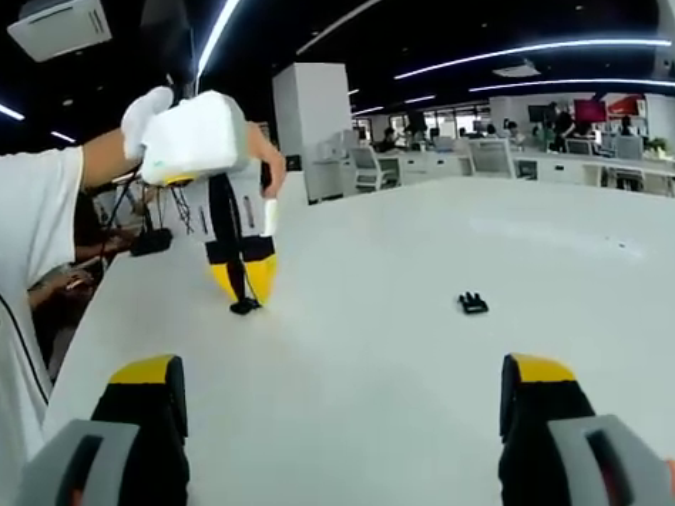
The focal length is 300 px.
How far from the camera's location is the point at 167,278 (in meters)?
0.388

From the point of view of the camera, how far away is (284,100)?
15.425 feet

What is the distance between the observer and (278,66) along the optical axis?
14.620 feet

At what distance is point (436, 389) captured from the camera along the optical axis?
15.8 cm

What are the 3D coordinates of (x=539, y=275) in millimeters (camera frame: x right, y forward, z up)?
(205, 258, -27)

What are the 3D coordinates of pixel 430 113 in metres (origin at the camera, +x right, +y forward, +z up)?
(1.682, 4.826, 2.499)

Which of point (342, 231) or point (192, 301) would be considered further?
point (342, 231)

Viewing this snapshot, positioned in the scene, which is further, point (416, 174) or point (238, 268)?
point (416, 174)

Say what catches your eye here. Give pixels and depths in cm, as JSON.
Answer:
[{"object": "large white table", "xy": [558, 245], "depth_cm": 31.7}]

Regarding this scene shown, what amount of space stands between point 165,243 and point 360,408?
567 mm

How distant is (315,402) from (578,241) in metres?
0.386

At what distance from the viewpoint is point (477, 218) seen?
1.587 ft

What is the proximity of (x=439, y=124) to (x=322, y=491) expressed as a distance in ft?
18.389

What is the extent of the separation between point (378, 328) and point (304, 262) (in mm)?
180

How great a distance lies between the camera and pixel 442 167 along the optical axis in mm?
2721

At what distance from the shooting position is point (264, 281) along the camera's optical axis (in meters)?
0.265

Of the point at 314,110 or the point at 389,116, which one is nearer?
the point at 314,110

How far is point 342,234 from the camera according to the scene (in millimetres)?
496
